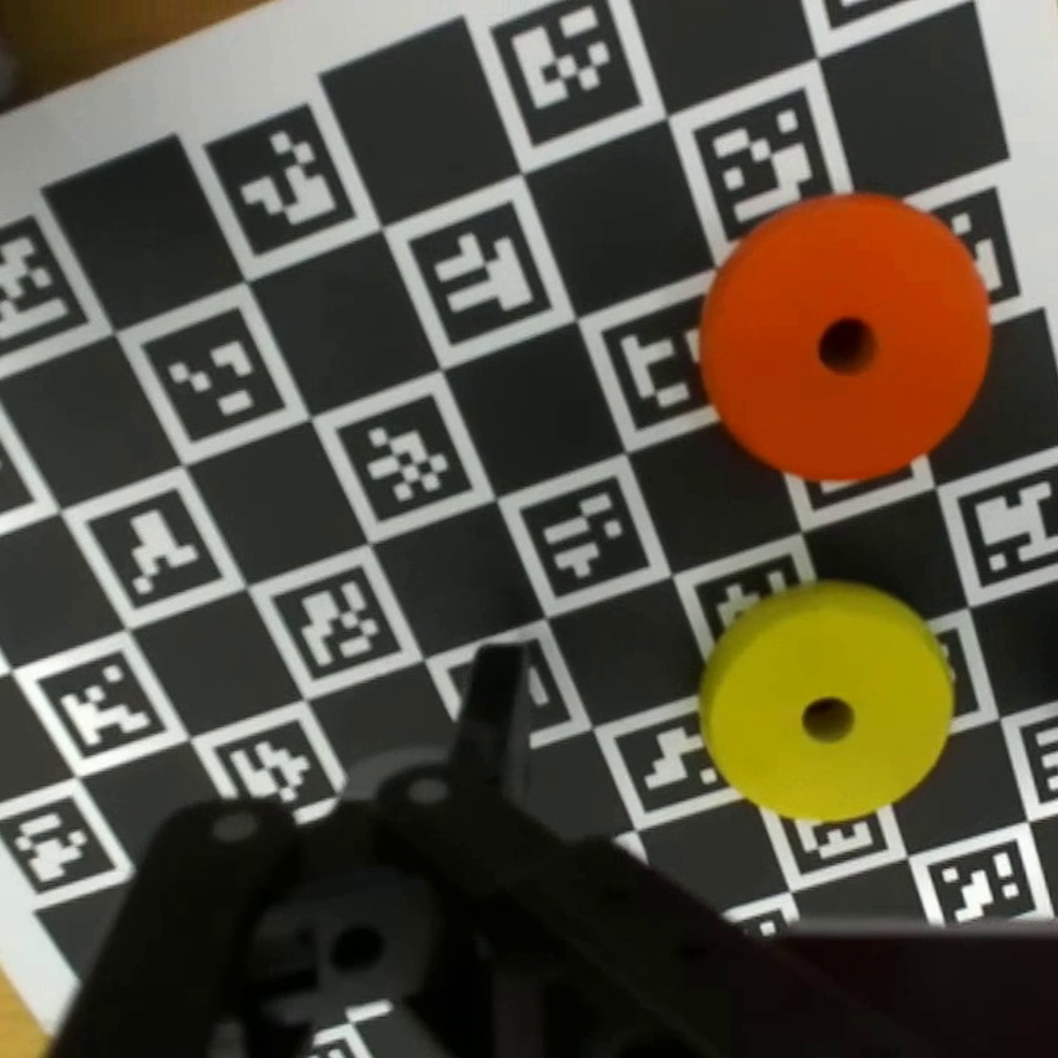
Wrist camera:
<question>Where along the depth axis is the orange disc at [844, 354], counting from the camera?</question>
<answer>14.3 cm</answer>
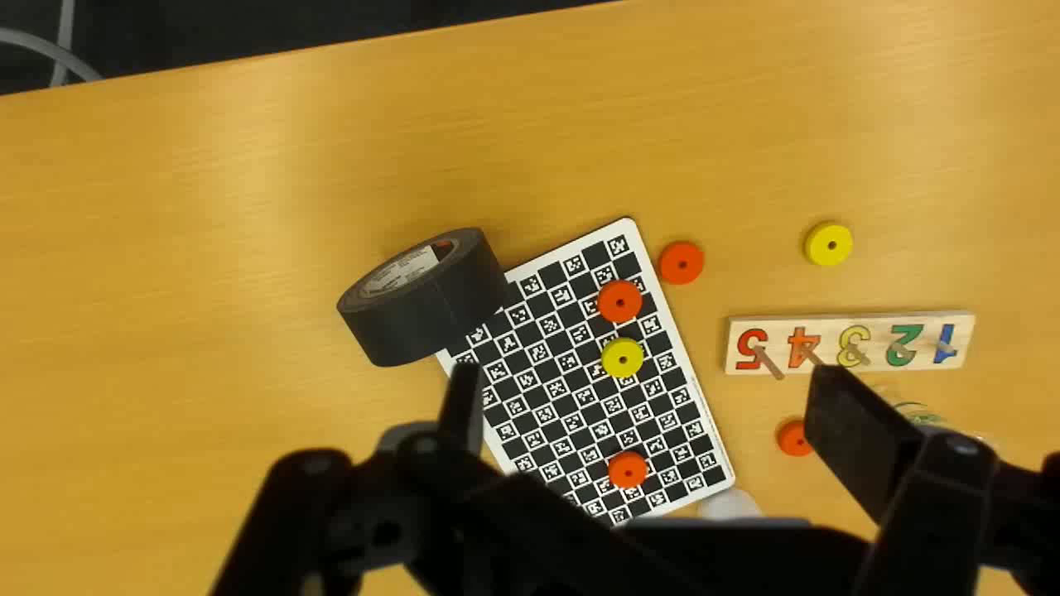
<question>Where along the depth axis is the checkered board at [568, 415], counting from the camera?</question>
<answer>55.8 cm</answer>
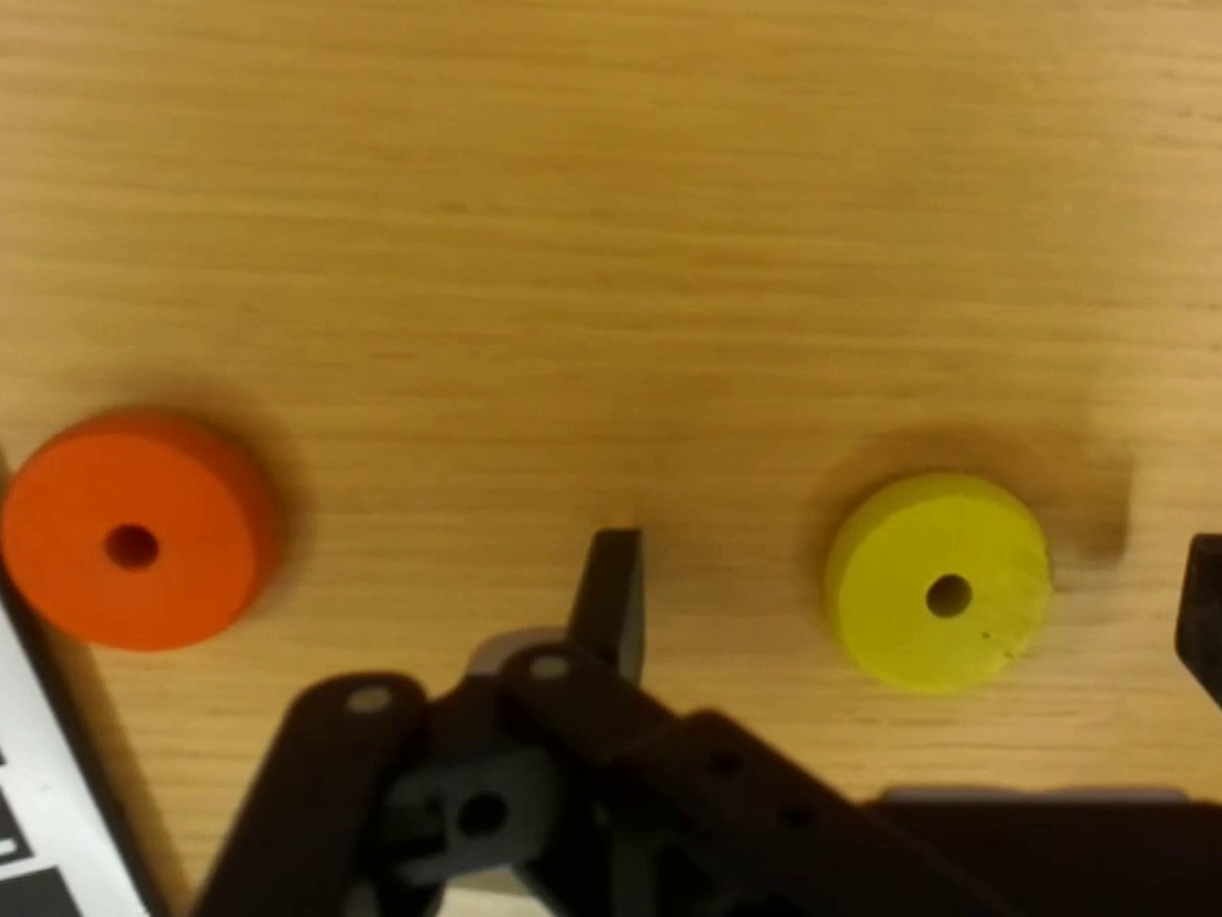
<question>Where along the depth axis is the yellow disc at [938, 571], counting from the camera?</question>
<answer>15.9 cm</answer>
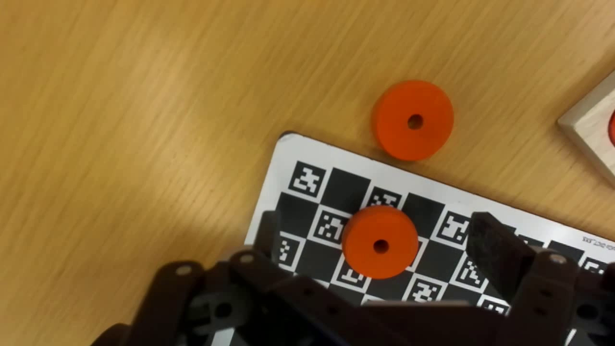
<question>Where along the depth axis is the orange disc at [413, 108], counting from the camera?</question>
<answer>15.9 cm</answer>
